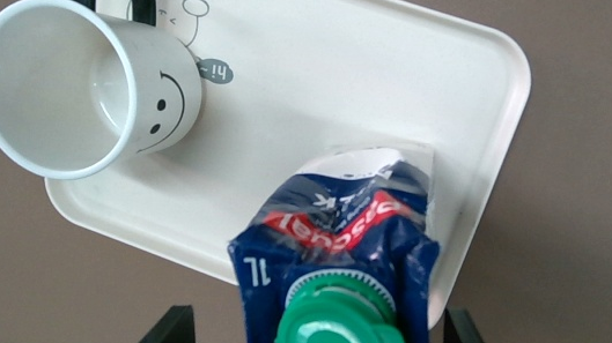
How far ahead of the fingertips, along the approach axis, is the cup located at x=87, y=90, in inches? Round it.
6 in

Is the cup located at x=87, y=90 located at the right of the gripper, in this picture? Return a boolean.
False

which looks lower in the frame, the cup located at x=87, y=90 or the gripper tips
The gripper tips

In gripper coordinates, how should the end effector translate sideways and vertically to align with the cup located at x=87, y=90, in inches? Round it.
7 in to the left / 4 in up

